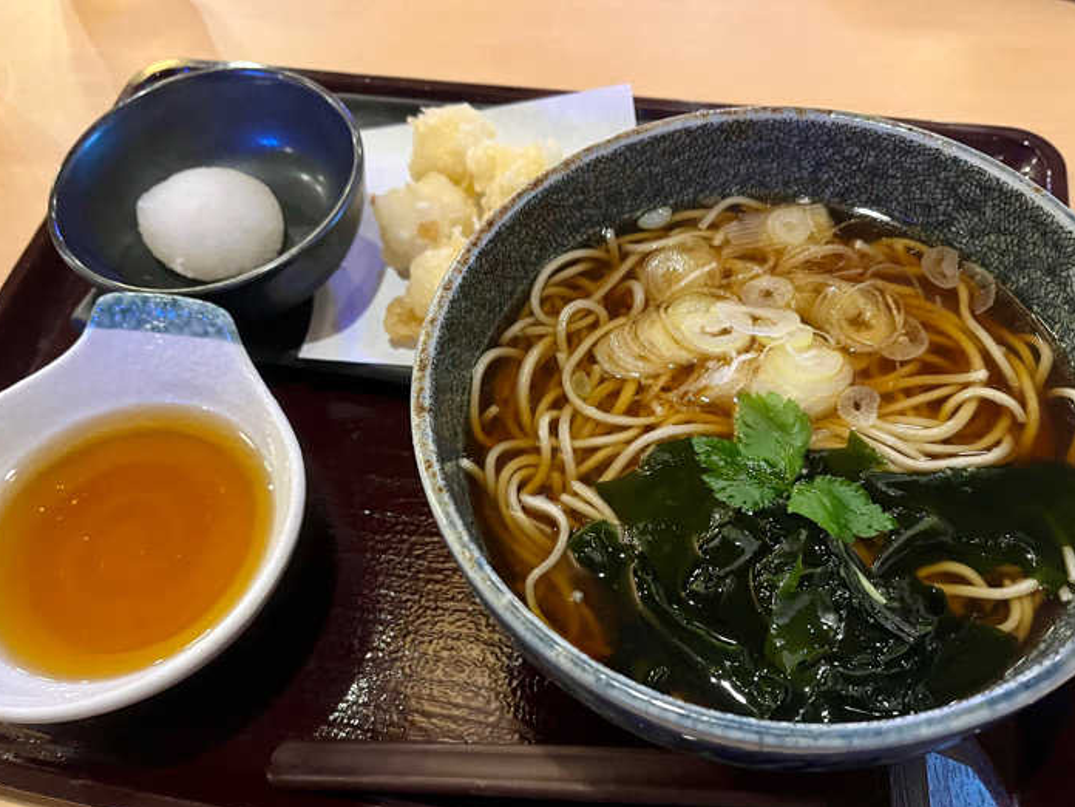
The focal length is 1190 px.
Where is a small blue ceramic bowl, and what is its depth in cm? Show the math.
Position in the image: (213, 135)
Endpoints: (50, 203), (362, 160)
Apparent size = sqrt((362 - 50)**2 + (203 - 160)**2) = 315 px
Real size ~ 10.3 cm
Distance from the camera = focal length * real size / apparent size = 1190 * 10.3 / 315 = 38.9 cm
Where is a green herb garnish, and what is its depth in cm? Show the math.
Position in the image: (782, 466)
Endpoints: (697, 436), (895, 524)
Apparent size = sqrt((895 - 697)**2 + (524 - 436)**2) = 217 px
Real size ~ 5.2 cm
Distance from the camera = focal length * real size / apparent size = 1190 * 5.2 / 217 = 28.5 cm
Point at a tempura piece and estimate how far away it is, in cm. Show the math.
Position in the image: (420, 291)
Endpoints: (393, 343), (454, 229)
Apparent size = sqrt((454 - 393)**2 + (343 - 229)**2) = 129 px
Real size ~ 3.9 cm
Distance from the camera = focal length * real size / apparent size = 1190 * 3.9 / 129 = 36.0 cm
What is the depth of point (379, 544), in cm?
33.2
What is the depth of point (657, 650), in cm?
27.5
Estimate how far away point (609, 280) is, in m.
0.333
